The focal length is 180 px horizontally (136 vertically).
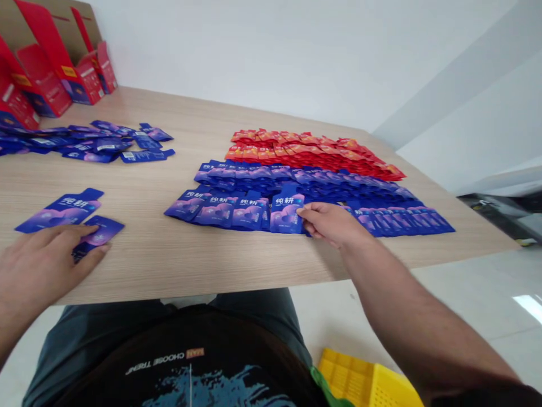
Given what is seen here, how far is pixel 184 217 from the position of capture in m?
0.326

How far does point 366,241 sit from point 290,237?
0.155 meters

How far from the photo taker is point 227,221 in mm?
341

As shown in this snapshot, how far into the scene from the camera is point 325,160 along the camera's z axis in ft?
1.990

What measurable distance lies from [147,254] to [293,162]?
1.655ft

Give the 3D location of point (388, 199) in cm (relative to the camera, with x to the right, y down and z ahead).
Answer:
(34.2, -1.8, 61.4)

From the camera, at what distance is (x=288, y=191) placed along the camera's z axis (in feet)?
1.311

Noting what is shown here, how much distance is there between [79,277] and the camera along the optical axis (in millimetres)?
196

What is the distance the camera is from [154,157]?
16.74 inches

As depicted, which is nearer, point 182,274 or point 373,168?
point 182,274

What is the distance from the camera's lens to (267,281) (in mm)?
316

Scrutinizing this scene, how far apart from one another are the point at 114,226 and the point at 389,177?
868 mm

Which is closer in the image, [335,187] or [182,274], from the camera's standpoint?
[182,274]

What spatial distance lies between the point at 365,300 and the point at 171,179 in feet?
1.576

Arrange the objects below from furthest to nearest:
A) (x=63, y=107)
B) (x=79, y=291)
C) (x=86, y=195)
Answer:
(x=63, y=107) → (x=86, y=195) → (x=79, y=291)

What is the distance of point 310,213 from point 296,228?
48 mm

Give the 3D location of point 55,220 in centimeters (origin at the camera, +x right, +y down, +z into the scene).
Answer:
(-36.6, 4.0, 23.3)

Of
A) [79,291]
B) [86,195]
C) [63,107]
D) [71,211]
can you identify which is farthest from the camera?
[63,107]

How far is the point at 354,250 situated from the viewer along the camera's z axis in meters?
0.303

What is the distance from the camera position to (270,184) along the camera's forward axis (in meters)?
0.463

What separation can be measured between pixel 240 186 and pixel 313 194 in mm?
204

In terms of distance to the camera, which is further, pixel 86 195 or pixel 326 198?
pixel 326 198

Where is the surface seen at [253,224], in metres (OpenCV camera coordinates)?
(-0.037, 0.058, 0.354)
